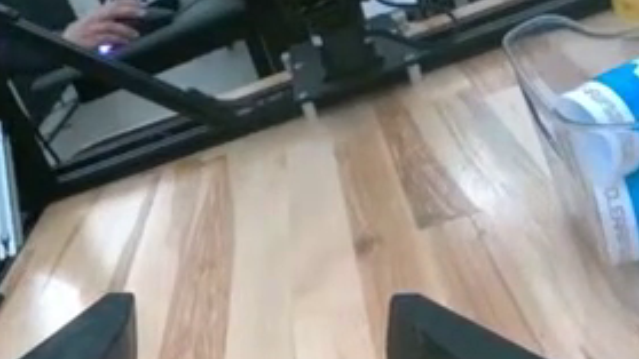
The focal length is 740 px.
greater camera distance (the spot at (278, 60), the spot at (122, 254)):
the spot at (278, 60)
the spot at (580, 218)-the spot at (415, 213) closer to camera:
the spot at (580, 218)
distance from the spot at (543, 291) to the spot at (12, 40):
557 mm
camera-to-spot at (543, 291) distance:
411 mm
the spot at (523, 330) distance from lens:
388 mm
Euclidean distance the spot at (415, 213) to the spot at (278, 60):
608 mm
